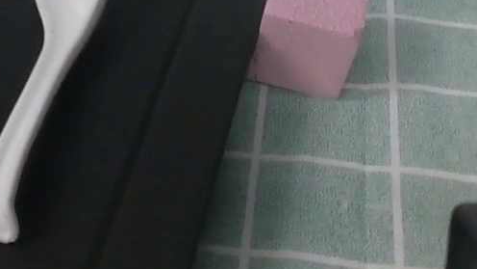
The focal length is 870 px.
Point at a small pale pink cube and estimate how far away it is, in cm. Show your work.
Location: (313, 17)
Edges: (263, 16), (358, 40)
Apparent span = sqrt((358 - 263)^2 + (40 - 16)^2) = 98 px
Physical span ≈ 3.2 cm
Distance from the camera = focal length * physical span / apparent span = 870 * 3.2 / 98 = 28.4 cm
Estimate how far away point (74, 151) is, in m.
0.303
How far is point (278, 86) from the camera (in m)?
0.317
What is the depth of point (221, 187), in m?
0.290
